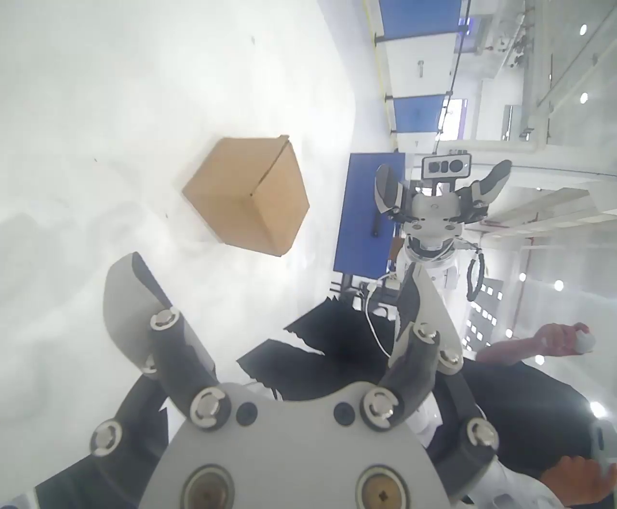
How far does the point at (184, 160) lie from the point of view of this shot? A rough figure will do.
Looks like 21 cm.
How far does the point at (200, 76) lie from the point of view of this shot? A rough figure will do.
Looks like 20 cm.
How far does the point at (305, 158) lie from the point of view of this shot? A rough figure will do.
Looks like 42 cm.
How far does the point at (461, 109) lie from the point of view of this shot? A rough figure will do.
Looks like 531 cm.
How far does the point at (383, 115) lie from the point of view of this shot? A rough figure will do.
Looks like 429 cm.
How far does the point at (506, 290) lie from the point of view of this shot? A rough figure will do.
Looks like 626 cm.
